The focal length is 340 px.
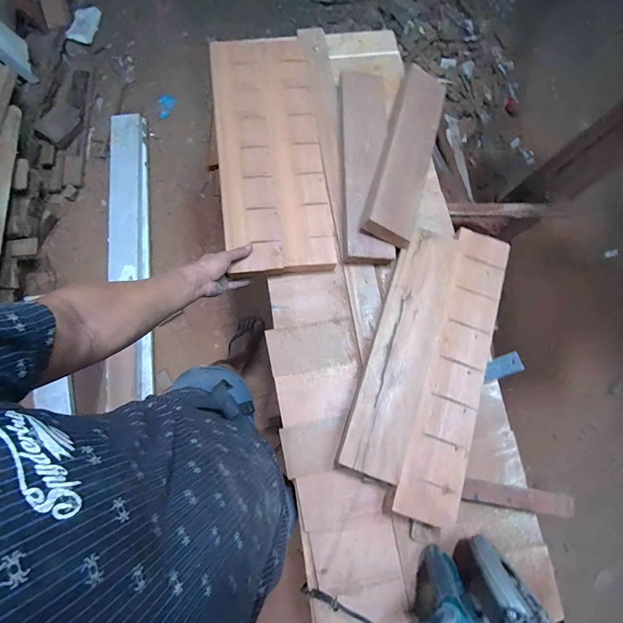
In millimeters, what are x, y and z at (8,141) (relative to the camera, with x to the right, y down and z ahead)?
(-1098, -618, 1240)

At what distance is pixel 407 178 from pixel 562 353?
4.893ft

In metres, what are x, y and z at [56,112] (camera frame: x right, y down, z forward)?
(-1.184, -0.925, 1.590)

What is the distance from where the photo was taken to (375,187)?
71.5 centimetres

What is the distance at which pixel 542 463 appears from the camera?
5.094ft

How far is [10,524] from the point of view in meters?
0.167

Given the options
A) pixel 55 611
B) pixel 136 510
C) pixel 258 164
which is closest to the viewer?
pixel 55 611

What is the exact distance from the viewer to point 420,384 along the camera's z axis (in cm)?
64.8

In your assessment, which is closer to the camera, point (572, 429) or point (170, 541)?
point (170, 541)

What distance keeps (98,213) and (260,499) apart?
1633mm

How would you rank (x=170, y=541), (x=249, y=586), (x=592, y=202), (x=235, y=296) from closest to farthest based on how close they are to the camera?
(x=170, y=541), (x=249, y=586), (x=235, y=296), (x=592, y=202)

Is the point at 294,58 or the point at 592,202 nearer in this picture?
the point at 294,58

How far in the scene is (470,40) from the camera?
177.3 cm

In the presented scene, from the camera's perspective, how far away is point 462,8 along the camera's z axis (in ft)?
6.075

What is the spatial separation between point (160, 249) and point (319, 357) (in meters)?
1.216

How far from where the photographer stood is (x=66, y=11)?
189.3cm

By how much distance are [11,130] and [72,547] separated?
1.644 metres

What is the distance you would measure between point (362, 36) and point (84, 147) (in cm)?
138.6

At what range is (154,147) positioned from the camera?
161.7 cm

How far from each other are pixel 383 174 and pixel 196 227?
1.137 metres

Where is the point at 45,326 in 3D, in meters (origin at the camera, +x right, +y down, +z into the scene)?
(-0.219, 0.013, 0.282)

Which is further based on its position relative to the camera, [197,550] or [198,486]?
[198,486]

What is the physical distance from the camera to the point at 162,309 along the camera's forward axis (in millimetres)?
504
